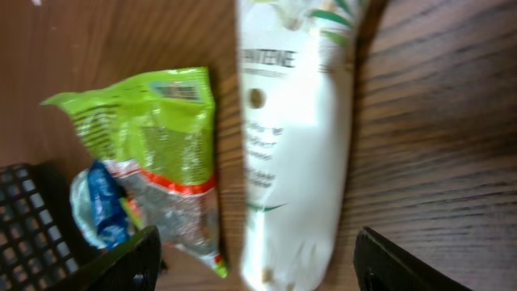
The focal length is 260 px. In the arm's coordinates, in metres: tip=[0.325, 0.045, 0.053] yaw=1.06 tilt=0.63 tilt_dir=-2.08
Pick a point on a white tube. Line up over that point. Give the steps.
White tube: at (295, 145)
Where the gripper would land: (301, 194)
Gap right in the image ≈ -0.004 m
Gap up in the image ≈ 0.024 m
Image right, in the arm's axes = (cos(yaw), sin(yaw)) = (cos(1.06), sin(1.06)) = (0.489, 0.872)
Image up, in the arm's axes = (-sin(yaw), cos(yaw)) = (-0.872, 0.489)
Move = gap right × image right + gap up × image up = -0.004 × (0.489, 0.872) + 0.024 × (-0.872, 0.489) = (-0.023, 0.008) m
Target = tip + move = (0.325, 0.045) + (-0.023, 0.008) = (0.302, 0.053) m
Length of the move = √((-0.023)² + 0.008²) = 0.024 m
Lined up to begin with (within 0.02 m)? 0.024 ≥ 0.02, so no
